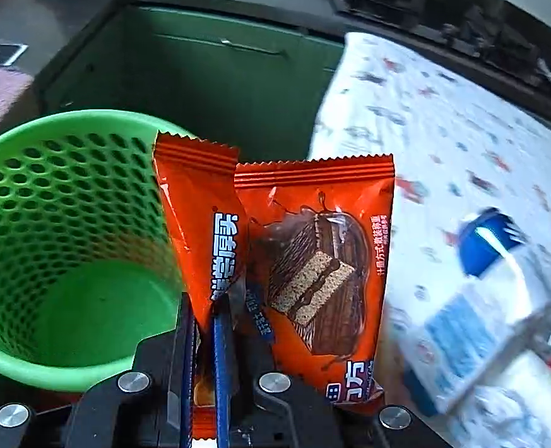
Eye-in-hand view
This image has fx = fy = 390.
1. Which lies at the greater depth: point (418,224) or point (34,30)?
Point (34,30) is further away.
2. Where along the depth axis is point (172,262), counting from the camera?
Depth: 17.7 inches.
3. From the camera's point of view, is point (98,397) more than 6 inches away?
No.
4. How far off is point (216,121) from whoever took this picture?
The camera is 35.5 inches from point (216,121).
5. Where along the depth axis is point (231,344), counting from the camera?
About 3.7 inches.
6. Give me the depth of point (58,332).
15.9 inches, roughly.
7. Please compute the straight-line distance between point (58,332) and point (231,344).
They're about 16.2 inches apart.
